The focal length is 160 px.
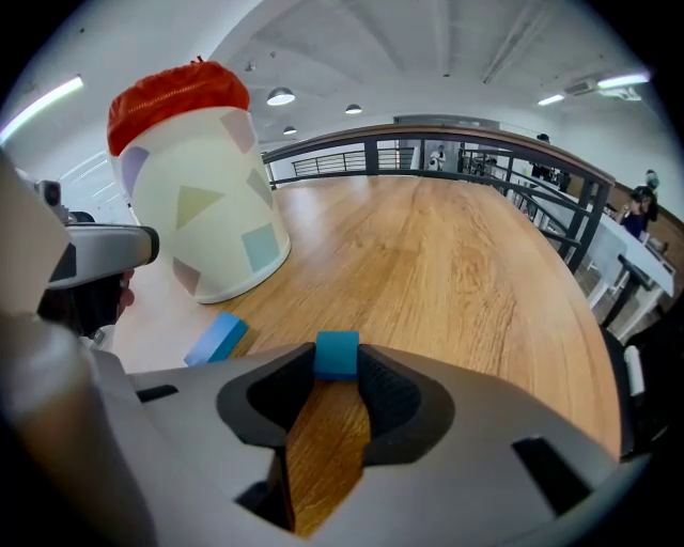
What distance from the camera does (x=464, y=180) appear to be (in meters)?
0.606

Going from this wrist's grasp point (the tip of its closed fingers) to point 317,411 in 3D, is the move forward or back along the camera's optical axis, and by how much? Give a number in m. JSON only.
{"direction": "back", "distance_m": 0.022}

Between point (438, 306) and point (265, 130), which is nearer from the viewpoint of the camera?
point (438, 306)

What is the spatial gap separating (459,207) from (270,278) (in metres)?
0.405

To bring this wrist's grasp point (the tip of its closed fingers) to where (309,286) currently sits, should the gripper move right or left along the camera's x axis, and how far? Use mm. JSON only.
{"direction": "left", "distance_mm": 24}

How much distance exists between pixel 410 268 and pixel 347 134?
0.928 m

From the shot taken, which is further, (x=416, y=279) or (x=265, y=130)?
(x=265, y=130)

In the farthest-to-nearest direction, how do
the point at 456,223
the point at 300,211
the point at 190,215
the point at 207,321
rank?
the point at 300,211
the point at 456,223
the point at 207,321
the point at 190,215

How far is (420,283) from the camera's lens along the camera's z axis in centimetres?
15.6

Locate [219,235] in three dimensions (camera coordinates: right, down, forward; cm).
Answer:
(-11.8, -3.4, 14.1)

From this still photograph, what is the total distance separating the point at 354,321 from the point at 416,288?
71 millimetres

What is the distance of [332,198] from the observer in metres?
0.459

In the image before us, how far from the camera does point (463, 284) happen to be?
0.473 ft

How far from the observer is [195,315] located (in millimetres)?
162

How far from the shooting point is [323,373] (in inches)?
3.74

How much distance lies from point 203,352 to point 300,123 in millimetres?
8413

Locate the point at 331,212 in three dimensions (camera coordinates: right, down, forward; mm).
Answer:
(-12, -131, 358)

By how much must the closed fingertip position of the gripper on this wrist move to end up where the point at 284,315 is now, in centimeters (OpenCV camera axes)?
(-4.4, -0.8, 4.3)

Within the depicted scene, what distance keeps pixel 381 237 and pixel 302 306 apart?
155 millimetres

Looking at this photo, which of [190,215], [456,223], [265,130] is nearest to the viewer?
[190,215]

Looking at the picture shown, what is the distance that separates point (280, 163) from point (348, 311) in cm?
872.4

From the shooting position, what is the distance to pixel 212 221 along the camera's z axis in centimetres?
13.1

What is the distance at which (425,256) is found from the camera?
188 mm

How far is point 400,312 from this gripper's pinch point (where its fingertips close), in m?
0.070

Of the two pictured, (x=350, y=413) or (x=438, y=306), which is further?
(x=438, y=306)

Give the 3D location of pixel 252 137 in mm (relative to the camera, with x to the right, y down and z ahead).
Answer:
(-99, -155, 145)

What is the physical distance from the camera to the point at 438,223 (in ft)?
0.830
